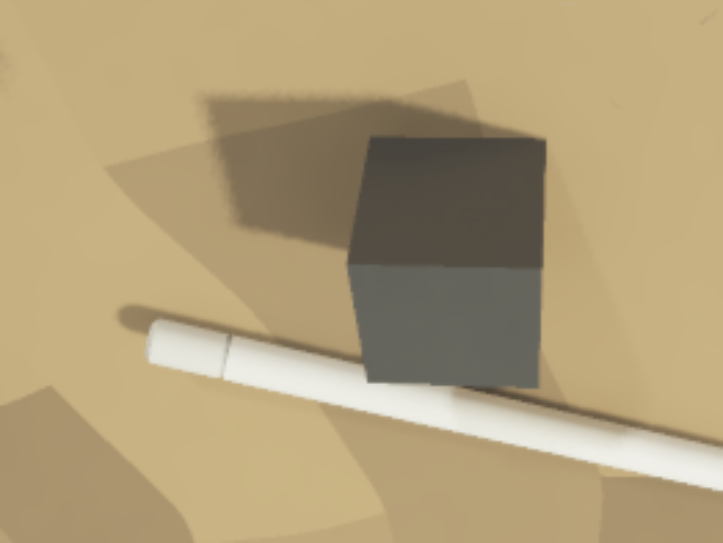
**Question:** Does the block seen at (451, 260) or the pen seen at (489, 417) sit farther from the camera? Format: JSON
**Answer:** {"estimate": "pen"}

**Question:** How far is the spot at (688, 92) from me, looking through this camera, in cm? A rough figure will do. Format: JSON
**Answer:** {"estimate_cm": 15}

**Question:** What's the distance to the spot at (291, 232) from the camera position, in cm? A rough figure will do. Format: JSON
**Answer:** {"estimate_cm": 18}

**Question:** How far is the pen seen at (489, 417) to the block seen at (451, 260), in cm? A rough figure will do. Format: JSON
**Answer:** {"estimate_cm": 6}

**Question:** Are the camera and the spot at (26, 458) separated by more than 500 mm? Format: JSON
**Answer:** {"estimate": false}

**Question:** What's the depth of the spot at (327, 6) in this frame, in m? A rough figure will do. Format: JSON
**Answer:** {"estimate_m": 0.15}

